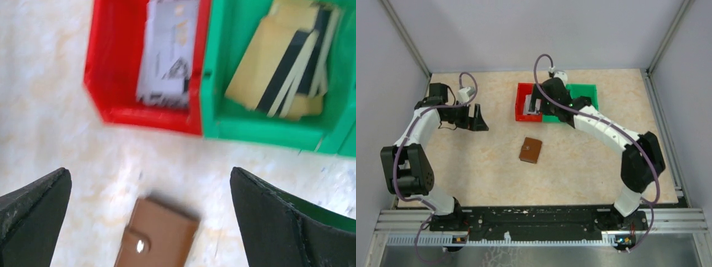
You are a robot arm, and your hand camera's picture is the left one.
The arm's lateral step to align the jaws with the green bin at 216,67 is 0.055 m right.
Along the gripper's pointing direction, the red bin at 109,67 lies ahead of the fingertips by 0.166 m.
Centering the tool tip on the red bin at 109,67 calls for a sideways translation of 0.048 m left.
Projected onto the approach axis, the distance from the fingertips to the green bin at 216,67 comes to 0.113 m.
